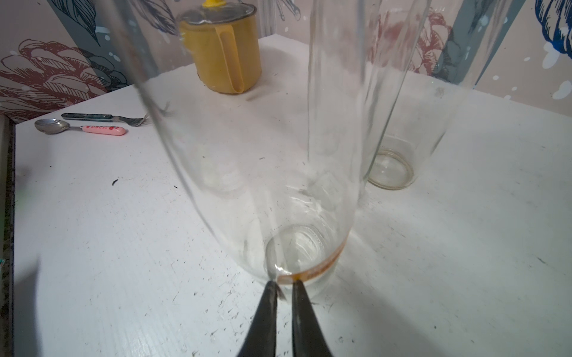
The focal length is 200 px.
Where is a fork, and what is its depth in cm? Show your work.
Pixel: (134, 122)
Endpoints: (74, 119), (144, 120)
Span in the image = √((144 − 74)² + (120 − 119)²) = 70 px
Physical span ≈ 14.4 cm
Distance = focal length × physical span / span in the image = 200 × 14.4 / 70 = 41.1 cm
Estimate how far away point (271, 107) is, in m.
0.393
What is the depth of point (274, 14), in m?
0.700
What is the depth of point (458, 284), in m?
0.184
